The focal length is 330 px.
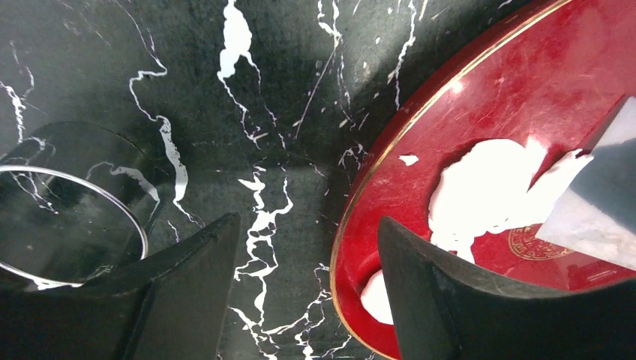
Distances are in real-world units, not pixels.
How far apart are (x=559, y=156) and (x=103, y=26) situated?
216 millimetres

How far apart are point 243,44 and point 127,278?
0.093 m

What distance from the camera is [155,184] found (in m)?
0.163

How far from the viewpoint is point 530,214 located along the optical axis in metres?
0.188

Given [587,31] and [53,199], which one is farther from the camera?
[53,199]

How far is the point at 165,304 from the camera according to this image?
7.7 centimetres

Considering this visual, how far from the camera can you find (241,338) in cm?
26.0

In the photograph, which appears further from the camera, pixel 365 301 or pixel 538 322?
pixel 365 301

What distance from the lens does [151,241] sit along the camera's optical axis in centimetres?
18.6

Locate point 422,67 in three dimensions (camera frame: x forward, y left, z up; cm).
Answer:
(13.8, -4.7, 4.9)

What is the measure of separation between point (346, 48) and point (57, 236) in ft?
0.573

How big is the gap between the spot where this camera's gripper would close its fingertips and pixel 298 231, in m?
0.043

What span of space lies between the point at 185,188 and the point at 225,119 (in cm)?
4.6

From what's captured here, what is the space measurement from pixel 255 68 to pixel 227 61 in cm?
1.1

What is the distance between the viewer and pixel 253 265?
8.13 inches

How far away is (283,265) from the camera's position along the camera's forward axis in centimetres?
20.9

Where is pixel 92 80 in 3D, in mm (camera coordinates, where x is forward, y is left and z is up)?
(129, 89, 41)

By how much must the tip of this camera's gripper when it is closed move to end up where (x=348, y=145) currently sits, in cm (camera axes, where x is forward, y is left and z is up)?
(0.8, -2.0, 3.6)

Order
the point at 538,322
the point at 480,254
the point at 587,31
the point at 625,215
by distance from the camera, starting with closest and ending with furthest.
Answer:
the point at 538,322 < the point at 587,31 < the point at 625,215 < the point at 480,254

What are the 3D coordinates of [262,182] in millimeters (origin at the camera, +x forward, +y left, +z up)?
(167, 26, 0)

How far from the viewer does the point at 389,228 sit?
13.0 cm

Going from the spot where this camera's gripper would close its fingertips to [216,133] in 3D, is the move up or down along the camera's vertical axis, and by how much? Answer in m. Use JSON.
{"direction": "up", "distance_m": 0.041}

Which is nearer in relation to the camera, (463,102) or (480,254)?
(463,102)

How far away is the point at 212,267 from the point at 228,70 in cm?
7.7

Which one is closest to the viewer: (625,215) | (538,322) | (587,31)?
(538,322)

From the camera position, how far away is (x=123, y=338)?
61 millimetres

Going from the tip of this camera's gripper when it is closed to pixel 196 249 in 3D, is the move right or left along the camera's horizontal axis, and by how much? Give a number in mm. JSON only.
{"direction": "left", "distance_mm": 33}
